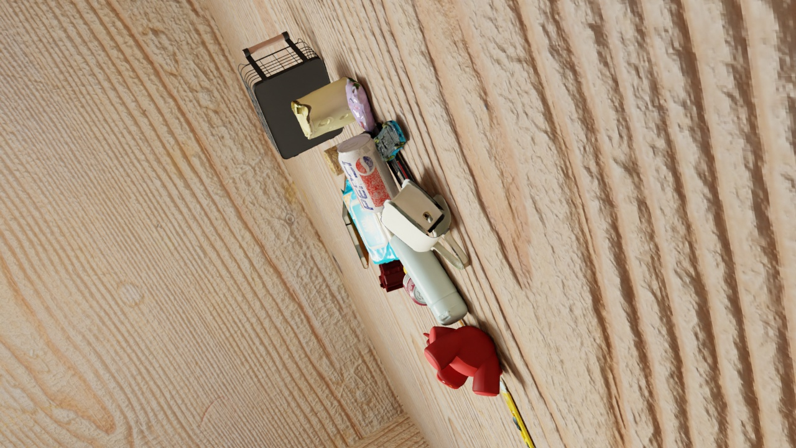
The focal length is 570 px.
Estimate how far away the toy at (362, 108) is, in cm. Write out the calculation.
Edge pixels: (350, 78), (367, 131)
Actual span ≈ 10.3 cm
Span in pixels = √((367 − 350)² + (131 − 78)²) = 56 px
Depth = focal length × actual span ÷ span in pixels = 570 × 10.3 ÷ 56 = 104.8 cm
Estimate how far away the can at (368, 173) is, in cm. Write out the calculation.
Edge pixels: (345, 140), (382, 210)
Actual span ≈ 14.8 cm
Span in pixels = √((382 − 345)² + (210 − 140)²) = 79 px
Depth = focal length × actual span ÷ span in pixels = 570 × 14.8 ÷ 79 = 106.8 cm
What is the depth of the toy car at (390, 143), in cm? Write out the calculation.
Edge pixels: (382, 124), (398, 153)
Actual span ≈ 5.5 cm
Span in pixels = √((398 − 382)² + (153 − 124)²) = 33 px
Depth = focal length × actual span ÷ span in pixels = 570 × 5.5 ÷ 33 = 95.0 cm
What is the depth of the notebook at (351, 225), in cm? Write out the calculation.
Edge pixels: (343, 191), (368, 268)
Actual span ≈ 20.0 cm
Span in pixels = √((368 − 343)² + (268 − 191)²) = 81 px
Depth = focal length × actual span ÷ span in pixels = 570 × 20.0 ÷ 81 = 140.7 cm
